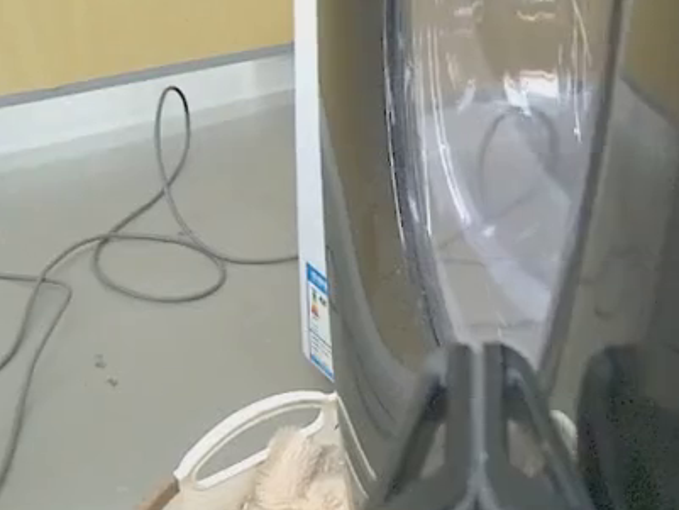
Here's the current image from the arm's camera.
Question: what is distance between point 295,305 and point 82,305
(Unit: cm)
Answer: Around 21.7 cm

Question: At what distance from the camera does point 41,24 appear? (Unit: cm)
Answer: Around 109.3 cm

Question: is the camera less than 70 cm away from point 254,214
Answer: No

